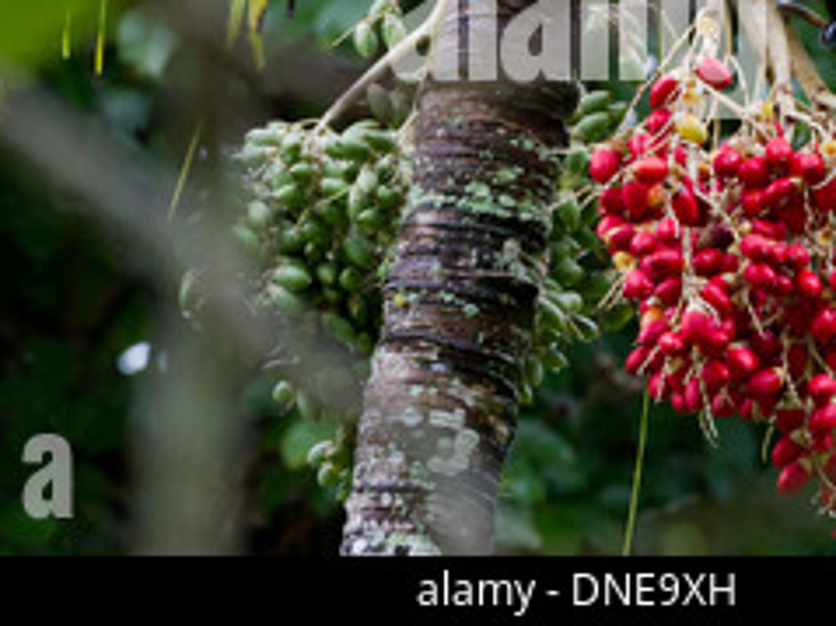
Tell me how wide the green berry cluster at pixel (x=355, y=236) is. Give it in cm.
30.6 centimetres
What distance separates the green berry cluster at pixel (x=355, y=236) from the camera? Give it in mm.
2370 millimetres
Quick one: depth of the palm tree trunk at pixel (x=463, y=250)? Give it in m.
2.131 metres
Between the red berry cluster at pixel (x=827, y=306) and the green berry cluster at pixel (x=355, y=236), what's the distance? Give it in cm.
46.1 centimetres
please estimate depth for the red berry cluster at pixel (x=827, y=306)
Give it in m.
2.133 metres
